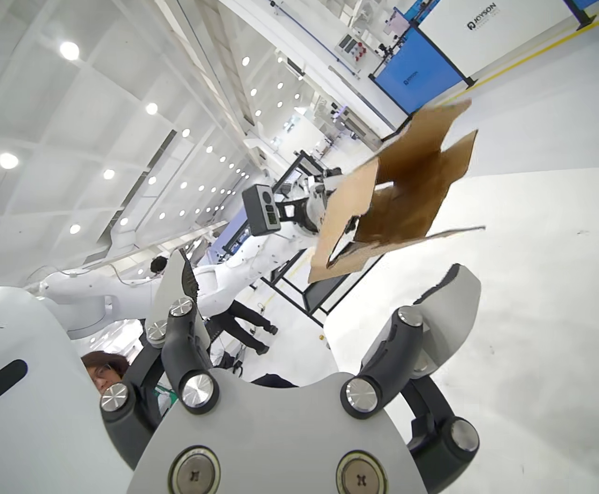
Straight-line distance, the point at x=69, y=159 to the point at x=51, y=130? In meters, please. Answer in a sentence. My estimate is 0.51 meters.
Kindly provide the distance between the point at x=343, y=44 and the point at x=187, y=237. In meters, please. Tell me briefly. Best guess: 5.39 meters.
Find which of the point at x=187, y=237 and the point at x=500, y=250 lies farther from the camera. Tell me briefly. The point at x=187, y=237, I'd say.
